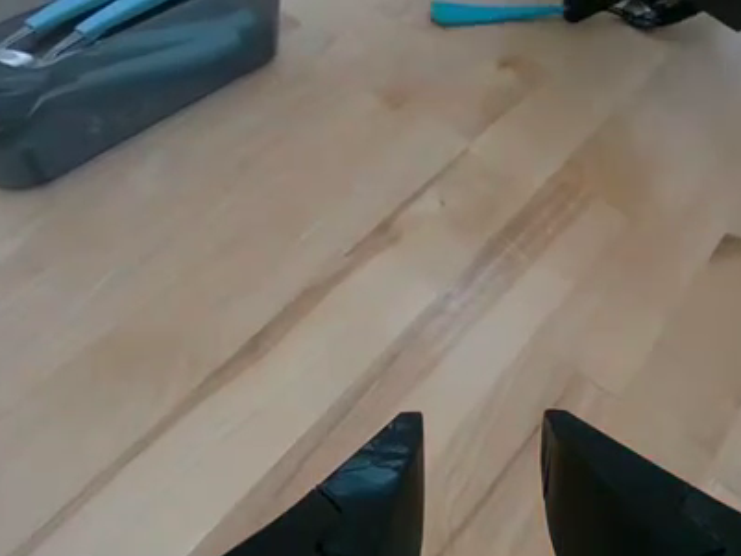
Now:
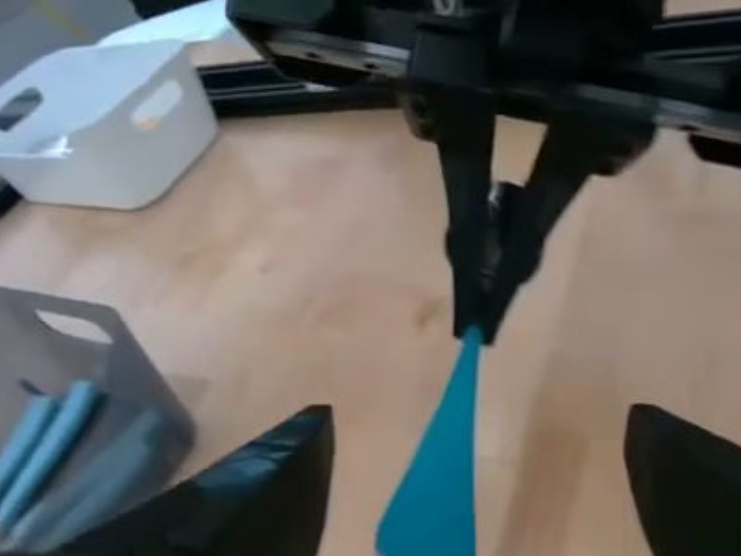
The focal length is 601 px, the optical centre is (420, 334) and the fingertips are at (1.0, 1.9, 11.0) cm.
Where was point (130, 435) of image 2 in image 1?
[226, 20]
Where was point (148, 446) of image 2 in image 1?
[239, 37]
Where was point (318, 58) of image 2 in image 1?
out of view
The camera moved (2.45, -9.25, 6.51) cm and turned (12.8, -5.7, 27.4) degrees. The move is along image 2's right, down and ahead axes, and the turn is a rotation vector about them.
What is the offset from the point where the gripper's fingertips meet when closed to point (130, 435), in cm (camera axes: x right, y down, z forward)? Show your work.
In image 1: (226, 20)
Lens distortion: small
With the camera's turn undone = (226, 20) rotated by (-12.8, 5.7, -27.4) degrees = (219, 274)
Shift in y = 274 - 435 = -161 px
Pixels from centre = 274 - 334 = -60 px
Depth = (focal length * move down - pixels from centre * move ahead) / shift = (601 * (-9.25) - (-60) * 6.51) / (-161) = (-5559.25 - (-390.6)) / (-161) = -5168.65 / (-161) = 32.1 cm
Right of the camera = (x - centre x) * depth / focal length = (130 - 420) * 32.1 / 601 = -15.5 cm
Down from the camera = (y - centre y) * depth / focal length = (435 - 334) * 32.1 / 601 = 5.4 cm
Offset = (right, down, depth) - fingertips = (-15.5, 5.4, 32.1) - (1.0, 1.9, 11.0) = (-16.5, 3.5, 21.1) cm
Would the fingertips close on that exact spot? no
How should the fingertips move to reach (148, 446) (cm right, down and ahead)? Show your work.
In image 1: (239, 37)
Lens distortion: small
With the camera's turn undone = (239, 37) rotated by (-12.8, 5.7, -27.4) degrees = (235, 281)
Shift in y = 281 - 446 = -165 px
Pixels from centre = 281 - 334 = -53 px
Depth = (focal length * move down - pixels from centre * move ahead) / shift = (601 * (-9.25) - (-53) * 6.51) / (-165) = (-5559.25 - (-345.03)) / (-165) = -5214.22 / (-165) = 31.6 cm
Right of the camera = (x - centre x) * depth / focal length = (148 - 420) * 31.6 / 601 = -14.3 cm
Down from the camera = (y - centre y) * depth / focal length = (446 - 334) * 31.6 / 601 = 5.9 cm
Offset = (right, down, depth) - fingertips = (-14.3, 5.9, 31.6) - (1.0, 1.9, 11.0) = (-15.3, 4.0, 20.6) cm
Would the fingertips close on that exact spot? no
